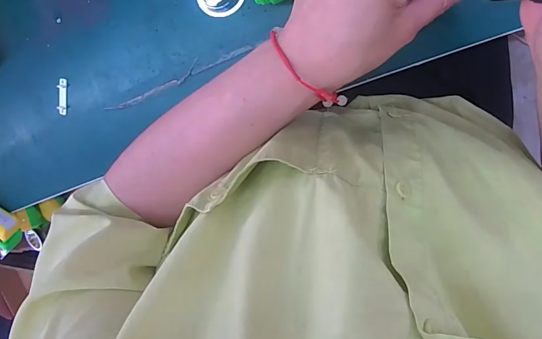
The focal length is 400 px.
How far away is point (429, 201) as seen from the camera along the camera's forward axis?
20.4cm

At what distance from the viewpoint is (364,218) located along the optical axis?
0.655 feet

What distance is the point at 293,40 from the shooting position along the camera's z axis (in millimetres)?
208

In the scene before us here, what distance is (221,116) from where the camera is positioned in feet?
0.747

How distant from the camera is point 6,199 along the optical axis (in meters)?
0.460

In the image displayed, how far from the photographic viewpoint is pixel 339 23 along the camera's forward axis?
18.6cm

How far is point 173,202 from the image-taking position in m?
0.250

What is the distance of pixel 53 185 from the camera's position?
16.42 inches
